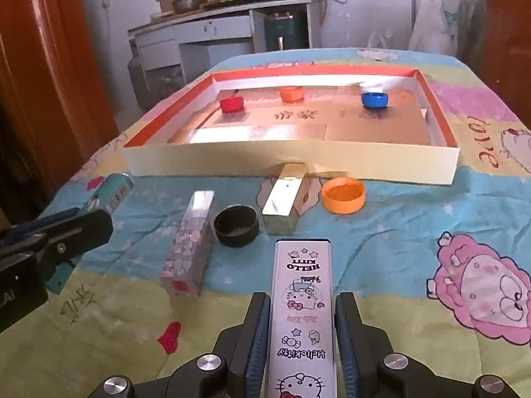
Input: Give me the width of the floral lighter at (187, 250), please. Measure in inches. Format: JSON
Output: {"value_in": 0.9}
Input: How far away from the viewer does the white Hello Kitty lighter at (303, 324) sit in inches? Format: JSON
Output: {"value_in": 4.4}
Input: How far into the scene is the cartoon quilt at (490, 294), counting from the camera in inches? Format: JSON
Output: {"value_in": 6.1}
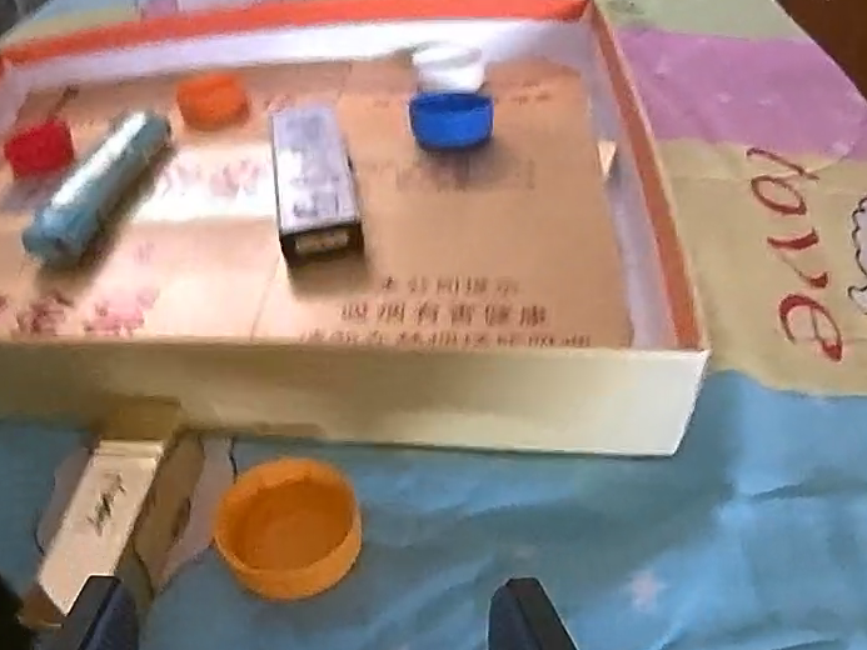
Input: Give me the width of the orange cap at (289, 529), please. Measure in inches. Format: JSON
Output: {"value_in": 1.3}
Input: How far away from the viewer does the orange cap at (289, 529) sit in inches? Format: JSON
Output: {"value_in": 6.4}
